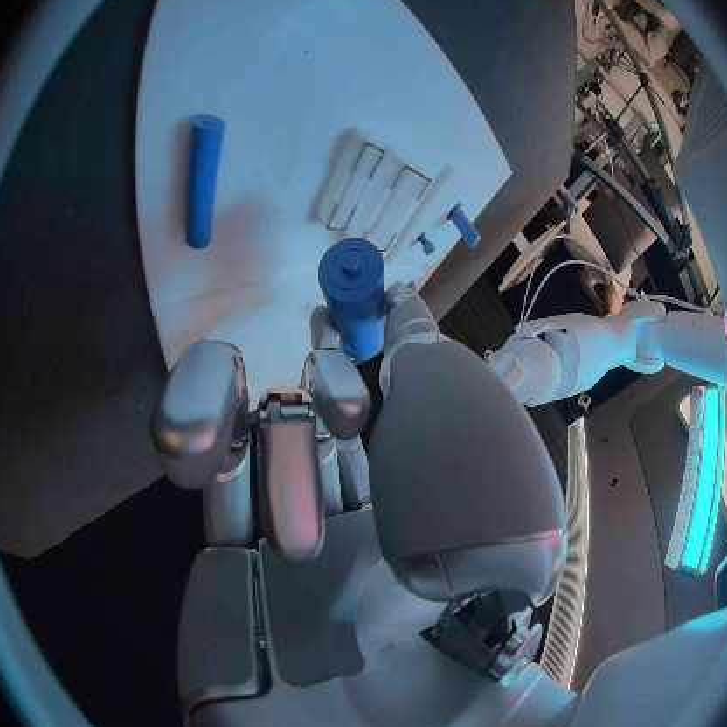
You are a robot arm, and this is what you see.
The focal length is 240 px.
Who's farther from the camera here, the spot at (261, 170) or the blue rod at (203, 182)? spot at (261, 170)
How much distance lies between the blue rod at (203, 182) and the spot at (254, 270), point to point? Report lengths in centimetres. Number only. 7.9
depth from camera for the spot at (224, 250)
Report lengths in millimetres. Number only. 125
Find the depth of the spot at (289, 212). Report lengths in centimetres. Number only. 13.6
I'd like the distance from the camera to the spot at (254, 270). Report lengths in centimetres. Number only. 15.5
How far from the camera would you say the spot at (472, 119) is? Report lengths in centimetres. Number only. 14.7
